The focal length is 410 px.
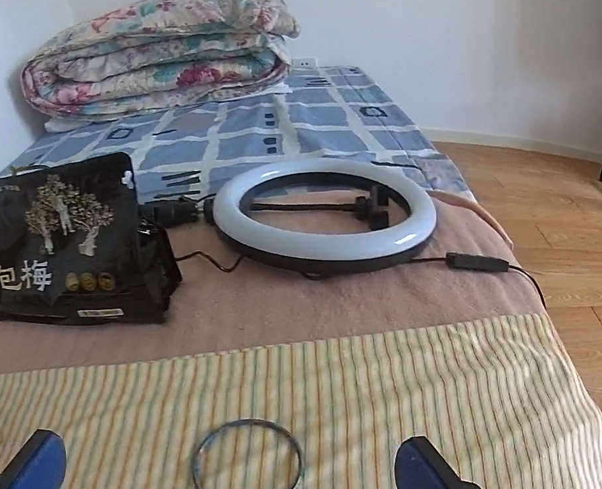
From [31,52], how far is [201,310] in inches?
46.09

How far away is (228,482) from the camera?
8.49 inches

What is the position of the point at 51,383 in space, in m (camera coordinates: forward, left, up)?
(0.274, 0.205, -0.110)

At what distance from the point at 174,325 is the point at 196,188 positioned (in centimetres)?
29.4

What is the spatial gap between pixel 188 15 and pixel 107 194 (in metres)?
0.78

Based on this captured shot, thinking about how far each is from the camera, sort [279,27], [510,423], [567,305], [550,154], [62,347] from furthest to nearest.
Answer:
1. [550,154]
2. [279,27]
3. [567,305]
4. [62,347]
5. [510,423]

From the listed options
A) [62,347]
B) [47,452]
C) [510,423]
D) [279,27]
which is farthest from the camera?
[279,27]

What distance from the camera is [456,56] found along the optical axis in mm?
1400

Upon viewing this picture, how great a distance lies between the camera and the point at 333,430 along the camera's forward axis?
245 mm

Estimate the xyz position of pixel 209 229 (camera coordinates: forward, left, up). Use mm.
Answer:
(460, 104, 18)

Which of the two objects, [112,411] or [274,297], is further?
[274,297]

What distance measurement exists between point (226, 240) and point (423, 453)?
34.8cm

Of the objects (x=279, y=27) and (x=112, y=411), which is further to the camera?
(x=279, y=27)

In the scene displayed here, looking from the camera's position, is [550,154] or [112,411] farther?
[550,154]

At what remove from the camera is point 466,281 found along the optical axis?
37.6cm

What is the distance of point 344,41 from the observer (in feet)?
4.52

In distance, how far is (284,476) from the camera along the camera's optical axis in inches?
8.64

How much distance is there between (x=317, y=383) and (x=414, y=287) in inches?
5.64

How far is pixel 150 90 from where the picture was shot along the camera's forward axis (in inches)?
38.32

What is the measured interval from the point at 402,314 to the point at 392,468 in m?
0.14

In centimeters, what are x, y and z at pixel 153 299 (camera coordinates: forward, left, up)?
(32.1, 12.3, -4.4)

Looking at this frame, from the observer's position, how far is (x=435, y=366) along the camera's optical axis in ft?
0.95

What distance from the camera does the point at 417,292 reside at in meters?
0.36
